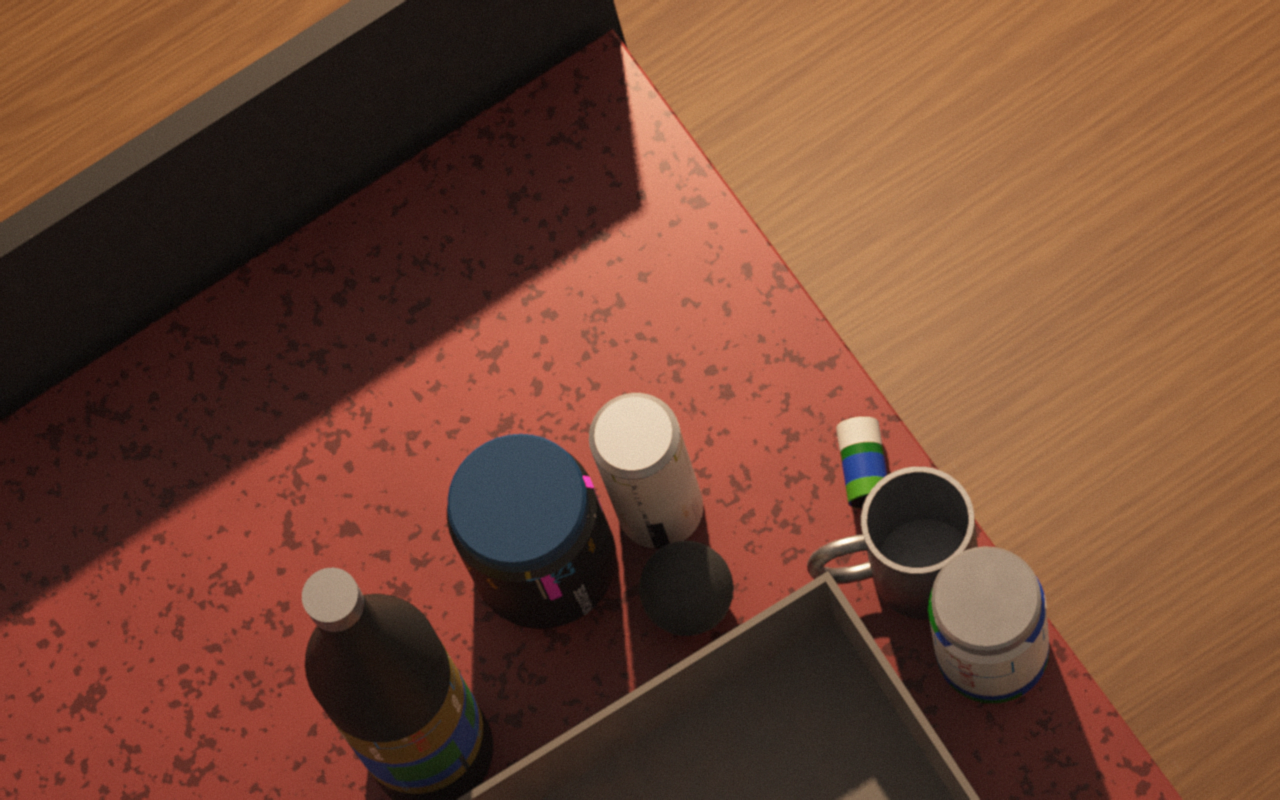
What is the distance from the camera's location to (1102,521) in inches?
116.78

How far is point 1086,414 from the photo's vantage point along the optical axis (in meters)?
3.000

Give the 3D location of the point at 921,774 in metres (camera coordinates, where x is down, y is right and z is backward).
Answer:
(0.220, 0.166, -2.174)

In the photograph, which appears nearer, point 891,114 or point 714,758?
point 714,758

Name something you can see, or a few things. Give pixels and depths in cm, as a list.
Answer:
- battery (861, 457): 222.5 cm
- mug (905, 538): 222.6 cm

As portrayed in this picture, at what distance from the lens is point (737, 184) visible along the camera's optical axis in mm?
3113

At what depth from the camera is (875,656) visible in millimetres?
2129

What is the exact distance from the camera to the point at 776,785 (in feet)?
7.159

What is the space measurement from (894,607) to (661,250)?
0.281 meters

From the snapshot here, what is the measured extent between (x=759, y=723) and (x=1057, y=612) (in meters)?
0.791

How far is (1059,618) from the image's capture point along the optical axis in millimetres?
2942

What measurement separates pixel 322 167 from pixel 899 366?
0.822 meters

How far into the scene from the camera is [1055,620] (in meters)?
2.941

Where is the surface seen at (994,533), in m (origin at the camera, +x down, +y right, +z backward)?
(0.107, 0.285, -2.974)

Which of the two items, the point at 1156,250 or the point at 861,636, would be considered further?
the point at 1156,250

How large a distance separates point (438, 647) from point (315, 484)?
0.275m

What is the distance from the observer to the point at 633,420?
2135 millimetres

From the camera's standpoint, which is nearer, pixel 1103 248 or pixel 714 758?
pixel 714 758
